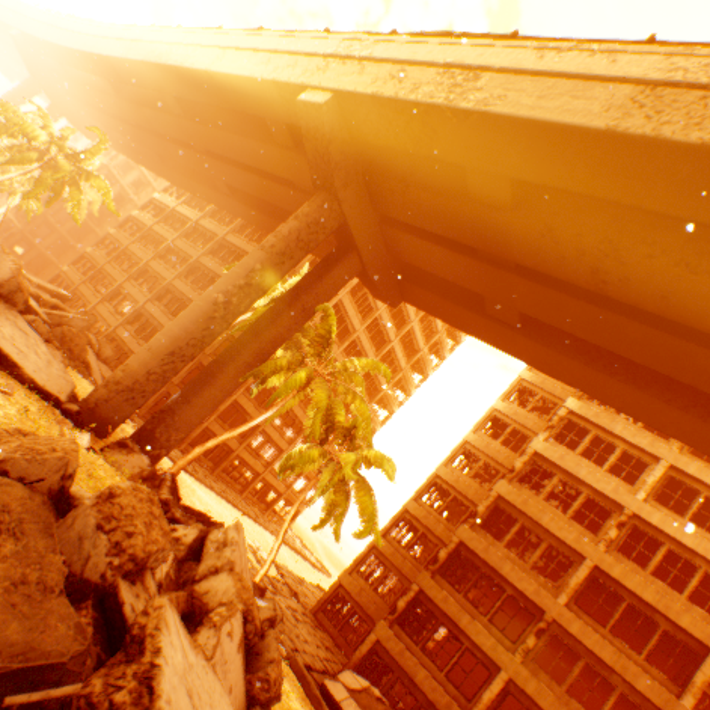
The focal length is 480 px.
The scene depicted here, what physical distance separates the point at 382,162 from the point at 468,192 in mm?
4843

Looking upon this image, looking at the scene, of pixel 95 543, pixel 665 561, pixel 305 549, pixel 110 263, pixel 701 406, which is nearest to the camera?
pixel 95 543

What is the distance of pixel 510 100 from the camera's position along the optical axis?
1369 cm

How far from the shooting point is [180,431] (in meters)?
20.2

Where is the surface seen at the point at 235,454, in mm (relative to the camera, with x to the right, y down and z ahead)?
(-10255, 8465, 40270)

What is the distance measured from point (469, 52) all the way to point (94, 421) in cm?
1786

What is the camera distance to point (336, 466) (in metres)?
19.1

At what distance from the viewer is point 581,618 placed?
20840 millimetres

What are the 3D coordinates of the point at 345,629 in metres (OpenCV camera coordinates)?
(-0.76, 19.12, 33.34)

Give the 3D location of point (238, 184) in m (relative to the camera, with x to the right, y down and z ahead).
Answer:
(-7.84, -11.32, 31.82)

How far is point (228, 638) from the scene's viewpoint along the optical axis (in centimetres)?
851

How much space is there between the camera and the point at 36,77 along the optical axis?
1828 inches

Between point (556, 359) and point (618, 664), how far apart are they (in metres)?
12.1

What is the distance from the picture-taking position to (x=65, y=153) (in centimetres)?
2900

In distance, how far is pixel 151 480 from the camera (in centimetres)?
1611

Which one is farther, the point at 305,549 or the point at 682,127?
the point at 305,549

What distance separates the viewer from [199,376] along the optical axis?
67.4 feet

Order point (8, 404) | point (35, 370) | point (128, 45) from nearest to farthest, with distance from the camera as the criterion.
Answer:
point (8, 404), point (35, 370), point (128, 45)

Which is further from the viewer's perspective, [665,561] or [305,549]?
[305,549]

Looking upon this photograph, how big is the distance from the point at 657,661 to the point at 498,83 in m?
29.9

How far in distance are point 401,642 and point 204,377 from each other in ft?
49.0

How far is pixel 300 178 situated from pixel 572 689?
35.0 metres
